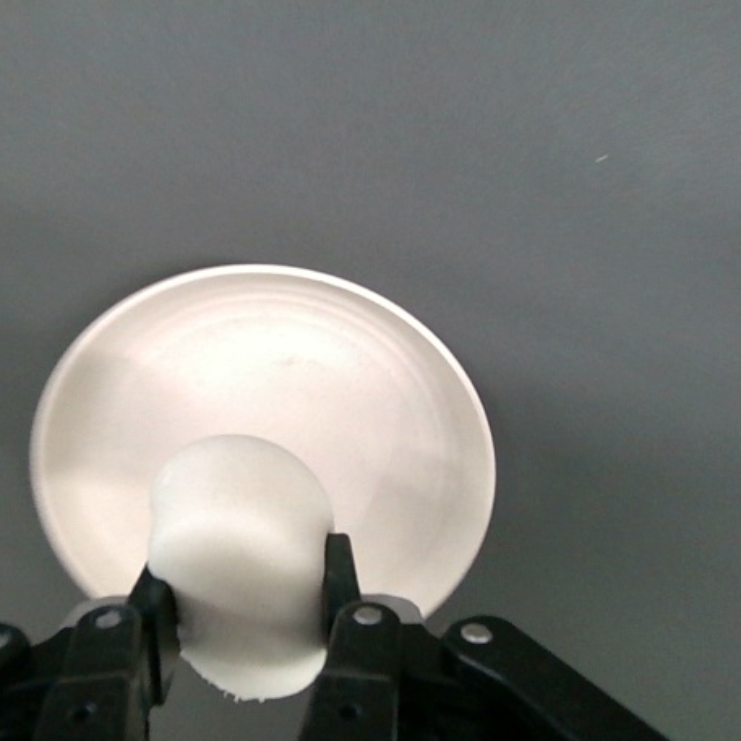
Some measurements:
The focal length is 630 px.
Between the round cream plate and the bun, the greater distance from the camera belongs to the round cream plate.
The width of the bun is 1.5 inches.
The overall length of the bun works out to 2.2 inches.
